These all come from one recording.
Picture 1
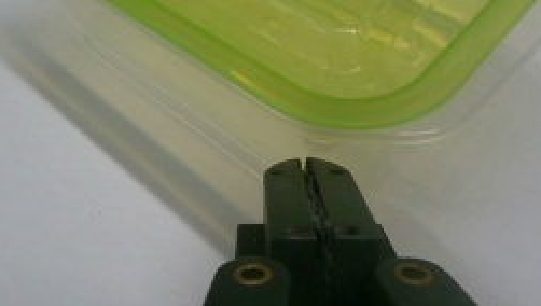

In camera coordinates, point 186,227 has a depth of 128 millimetres.
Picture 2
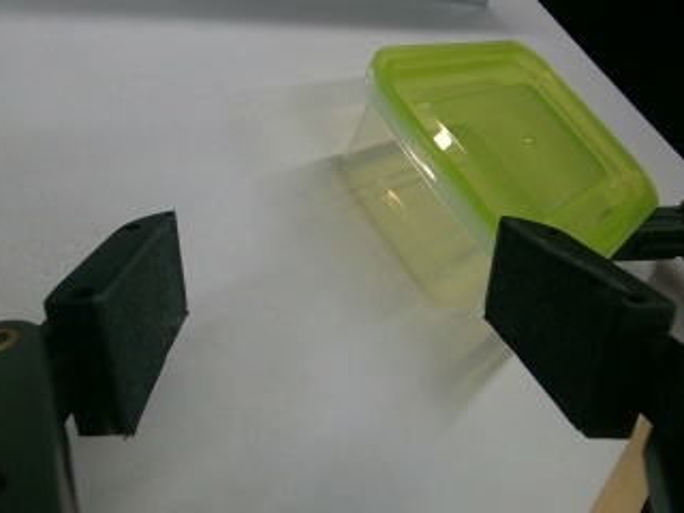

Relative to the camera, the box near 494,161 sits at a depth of 190 millimetres.
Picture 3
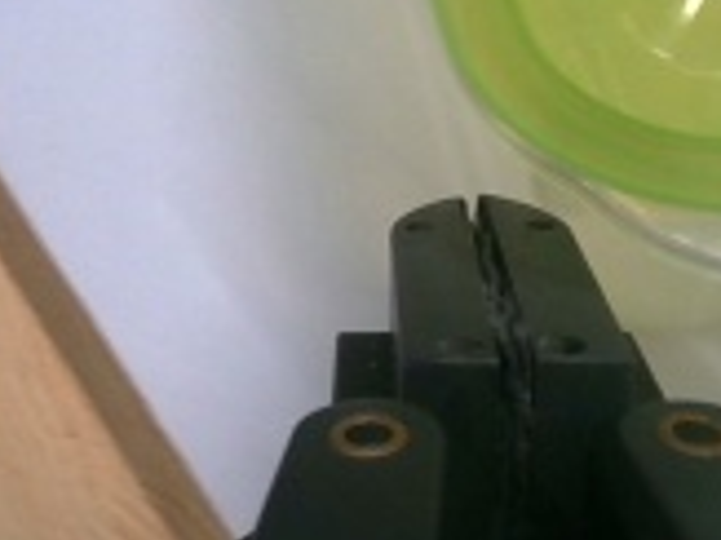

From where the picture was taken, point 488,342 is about 77 millimetres away.
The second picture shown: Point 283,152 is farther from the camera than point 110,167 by 47 millimetres.
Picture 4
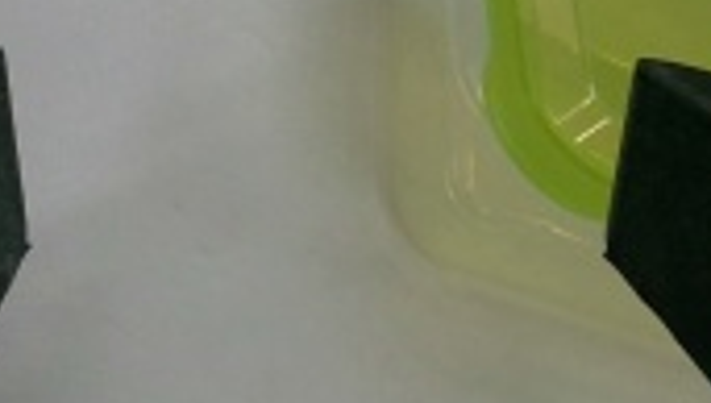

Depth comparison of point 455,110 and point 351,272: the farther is point 455,110.
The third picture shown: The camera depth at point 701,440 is 69 millimetres.
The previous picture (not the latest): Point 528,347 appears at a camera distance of 76 millimetres.
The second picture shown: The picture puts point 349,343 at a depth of 162 millimetres.
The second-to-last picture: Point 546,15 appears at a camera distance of 161 millimetres.
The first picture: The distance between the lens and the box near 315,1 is 180 millimetres.
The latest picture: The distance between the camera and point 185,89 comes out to 172 millimetres.
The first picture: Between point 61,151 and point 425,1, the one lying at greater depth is point 425,1.
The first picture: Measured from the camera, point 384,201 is 128 millimetres away.
